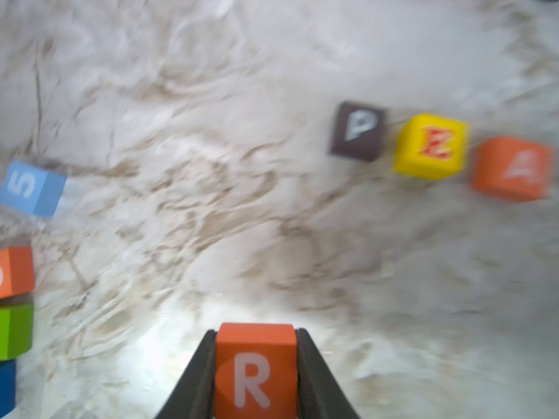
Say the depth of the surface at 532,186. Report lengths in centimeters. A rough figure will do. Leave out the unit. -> 15
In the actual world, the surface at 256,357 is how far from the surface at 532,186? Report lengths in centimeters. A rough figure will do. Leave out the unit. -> 18
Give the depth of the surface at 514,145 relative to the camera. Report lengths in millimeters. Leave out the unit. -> 153
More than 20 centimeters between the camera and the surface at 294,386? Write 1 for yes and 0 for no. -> 0
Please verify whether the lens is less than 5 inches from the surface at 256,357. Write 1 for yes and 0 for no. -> 1
